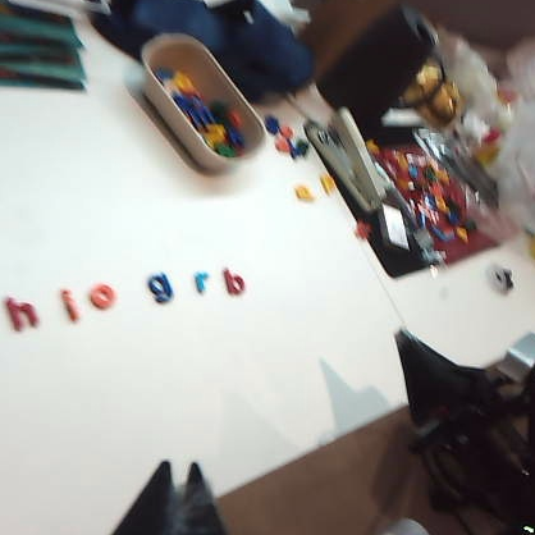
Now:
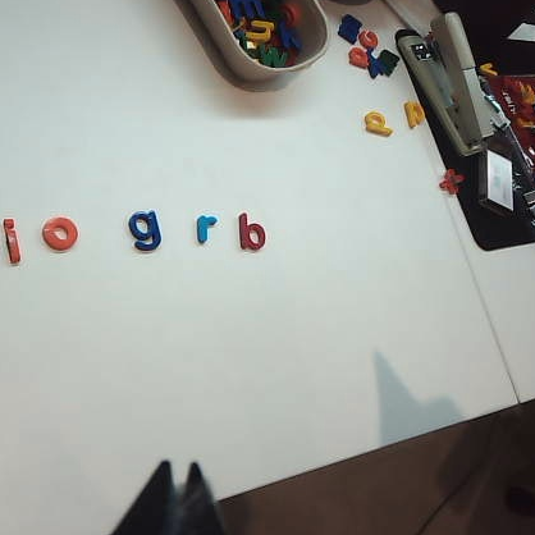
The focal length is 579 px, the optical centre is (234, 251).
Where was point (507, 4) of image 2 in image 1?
[378, 98]
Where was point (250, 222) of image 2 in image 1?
[232, 274]
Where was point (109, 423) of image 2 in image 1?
[163, 432]
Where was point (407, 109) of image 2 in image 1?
[322, 181]
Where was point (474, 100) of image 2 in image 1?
[369, 170]
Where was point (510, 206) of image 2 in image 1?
[406, 245]
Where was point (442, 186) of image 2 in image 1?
[356, 234]
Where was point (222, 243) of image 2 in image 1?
[215, 292]
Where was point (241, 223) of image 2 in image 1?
[225, 275]
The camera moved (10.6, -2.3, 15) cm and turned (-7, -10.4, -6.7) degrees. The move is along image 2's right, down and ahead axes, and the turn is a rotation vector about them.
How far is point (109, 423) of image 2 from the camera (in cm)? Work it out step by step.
Match in image 1: (163, 432)
Lens distortion: small
With the camera's turn undone = (163, 432) rotated by (7, 10.4, 6.7) degrees = (253, 353)
Disparity in x = 253 - 109 = 144 px
Pixels from centre = 253 - 234 = 19 px
Depth = (focal length * move right - pixels from centre * move ahead) / disparity = (579 * 10.6 - 19 * 15) / 144 = (6137.4 - 285) / 144 = 5852.4 / 144 = 40.6 cm
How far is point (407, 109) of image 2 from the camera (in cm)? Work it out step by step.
Match in image 1: (322, 181)
Lens distortion: small
With the camera's turn undone = (322, 181) rotated by (7, 10.4, 6.7) degrees = (450, 121)
Disparity in x = 450 - 407 = 43 px
Pixels from centre = 450 - 234 = 216 px
Depth = (focal length * move right - pixels from centre * move ahead) / disparity = (579 * 10.6 - 216 * 15) / 43 = (6137.4 - 3240) / 43 = 2897.4 / 43 = 67.4 cm
